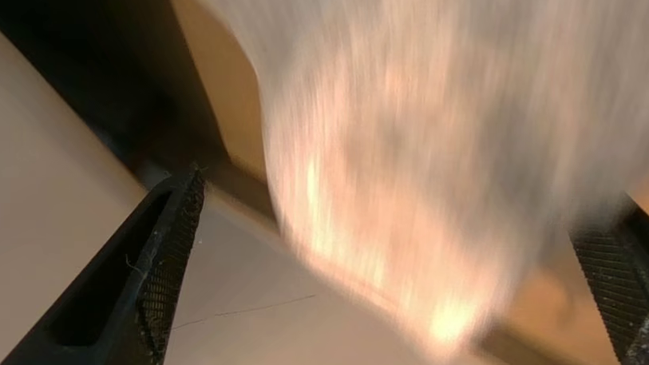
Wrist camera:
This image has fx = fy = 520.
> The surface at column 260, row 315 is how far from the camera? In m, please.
0.740
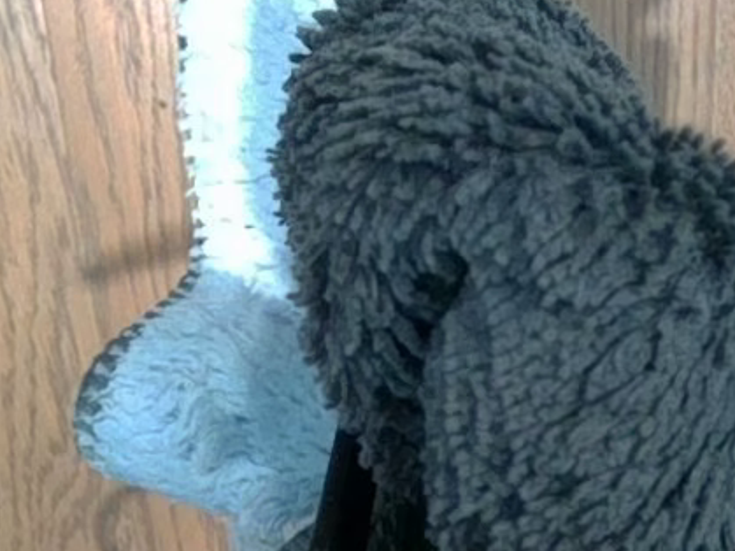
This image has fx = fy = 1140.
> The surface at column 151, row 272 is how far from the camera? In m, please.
0.481
